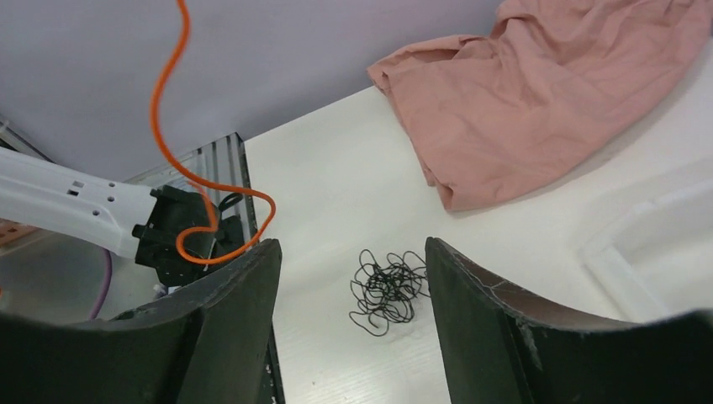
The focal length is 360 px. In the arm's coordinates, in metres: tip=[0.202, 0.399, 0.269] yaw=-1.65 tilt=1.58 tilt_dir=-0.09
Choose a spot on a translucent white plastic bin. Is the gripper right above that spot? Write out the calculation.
Translucent white plastic bin: at (646, 256)
Spot straight below the gripper: (421, 391)
Offset right in the image ≈ 0.236 m
Offset up in the image ≈ 0.105 m
Image right, in the arm's axes = (cos(yaw), sin(yaw)) = (cos(-1.65), sin(-1.65)) = (-0.079, -0.997)
Image up, in the arm's axes = (-sin(yaw), cos(yaw)) = (0.997, -0.079)
Move = offset right * image right + offset up * image up = 0.236 * (-0.079, -0.997) + 0.105 * (0.997, -0.079) = (0.086, -0.244) m
Target = tip + move = (0.202, 0.399) + (0.086, -0.244) = (0.288, 0.155) m
Length of the move = sqrt(0.086^2 + (-0.244)^2) = 0.259 m
Lined up (within 0.02 m)? 0.259 >= 0.02, so no
